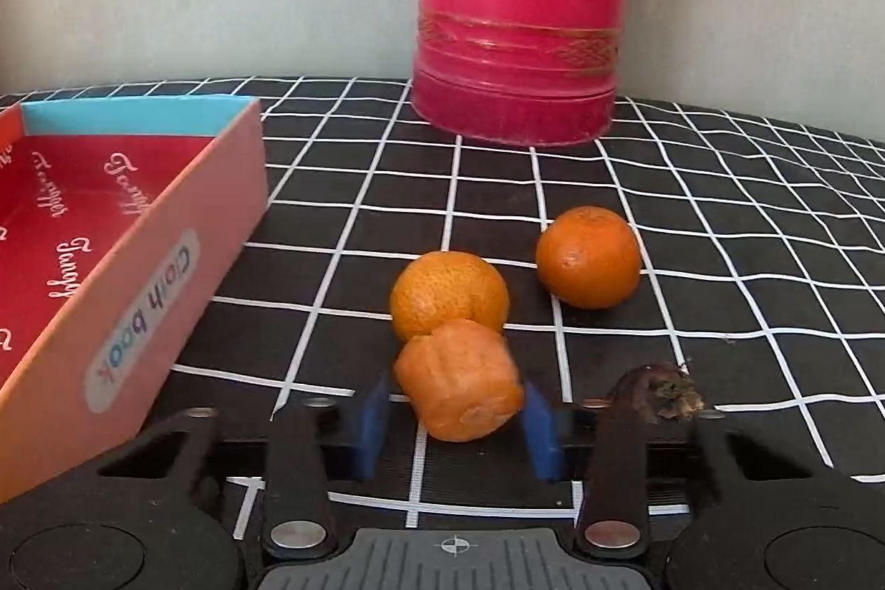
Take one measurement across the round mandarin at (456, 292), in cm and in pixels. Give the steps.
Real span ≈ 3.7 cm
Endpoints: (389, 300), (506, 287)
Span in pixels = sqrt((506 - 389)^2 + (300 - 287)^2) = 118 px
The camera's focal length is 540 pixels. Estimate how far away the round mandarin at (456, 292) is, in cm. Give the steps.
Distance from the camera = focal length * real span / span in pixels = 540 * 3.7 / 118 = 16.9 cm
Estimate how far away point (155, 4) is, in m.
0.416
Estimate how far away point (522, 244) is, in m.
0.241
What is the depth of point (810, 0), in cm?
38.4
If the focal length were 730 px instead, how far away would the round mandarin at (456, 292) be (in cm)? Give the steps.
Distance from the camera = focal length * real span / span in pixels = 730 * 3.7 / 118 = 22.9 cm
